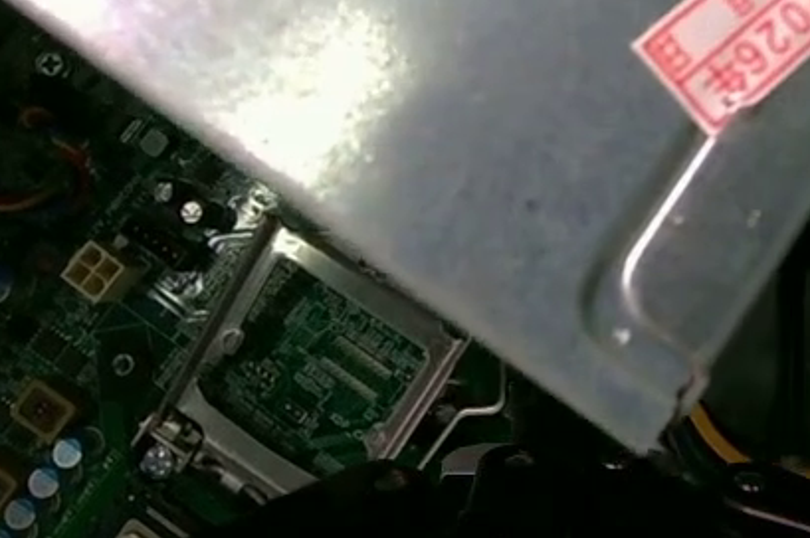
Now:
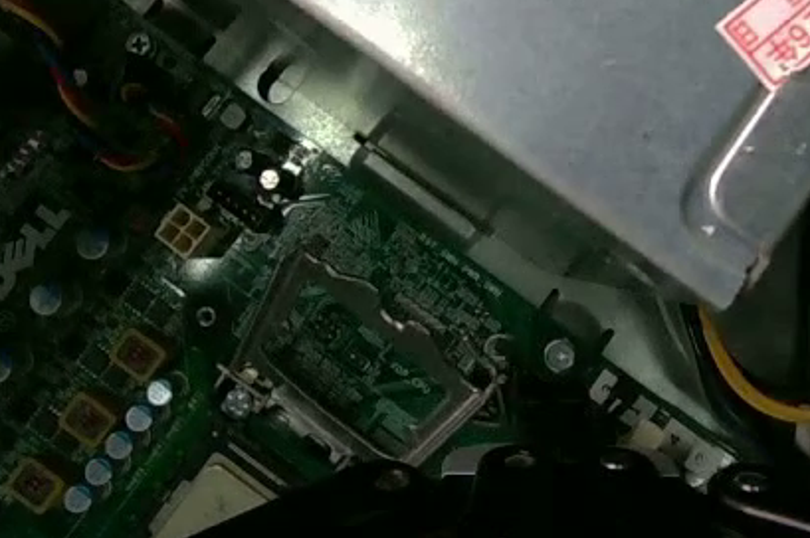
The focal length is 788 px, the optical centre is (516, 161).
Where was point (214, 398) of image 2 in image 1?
[132, 457]
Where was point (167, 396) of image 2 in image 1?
[76, 457]
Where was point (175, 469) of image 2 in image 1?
out of view
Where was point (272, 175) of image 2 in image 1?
[194, 207]
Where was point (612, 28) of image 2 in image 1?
[485, 49]
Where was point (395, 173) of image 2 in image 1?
hidden
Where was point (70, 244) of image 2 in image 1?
out of view
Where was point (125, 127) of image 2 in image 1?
[34, 155]
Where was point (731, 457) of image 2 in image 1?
hidden
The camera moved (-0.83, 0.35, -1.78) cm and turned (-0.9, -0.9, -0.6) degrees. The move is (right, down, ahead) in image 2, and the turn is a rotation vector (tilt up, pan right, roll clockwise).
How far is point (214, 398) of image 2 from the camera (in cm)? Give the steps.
In image 1: (132, 457)
Lens distortion: small
Corrected for the turn = (132, 457) rotated by (0.9, 0.9, 0.6) degrees = (146, 437)
Parallax in x = 146 - 214 = -68 px
Pixels from centre = 146 - 516 = -370 px
Depth = (focal length * move right - pixels from centre * move ahead) / parallax = (788 * (-0.83) - (-370) * (-1.78)) / (-68) = (-654.04 - 658.6) / (-68) = -1312.64 / (-68) = 19.3 cm
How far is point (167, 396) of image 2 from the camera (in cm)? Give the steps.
In image 1: (76, 457)
Lens distortion: small
Corrected for the turn = (76, 457) rotated by (0.9, 0.9, 0.6) degrees = (92, 436)
Parallax in x = 92 - 167 = -75 px
Pixels from centre = 92 - 516 = -424 px
Depth = (focal length * move right - pixels from centre * move ahead) / parallax = (788 * (-0.83) - (-424) * (-1.78)) / (-75) = (-654.04 - 754.72) / (-75) = -1408.76 / (-75) = 18.8 cm
